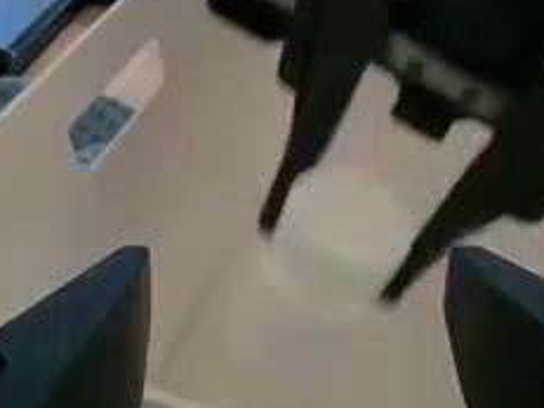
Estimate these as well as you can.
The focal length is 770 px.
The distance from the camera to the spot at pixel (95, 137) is 33.3 cm.
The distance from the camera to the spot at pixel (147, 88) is 35.3 cm.
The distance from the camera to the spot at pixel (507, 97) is 24.7 cm.
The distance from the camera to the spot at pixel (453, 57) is 24.7 cm.
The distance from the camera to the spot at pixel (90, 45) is 29.8 cm.
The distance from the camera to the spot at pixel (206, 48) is 40.3 cm.
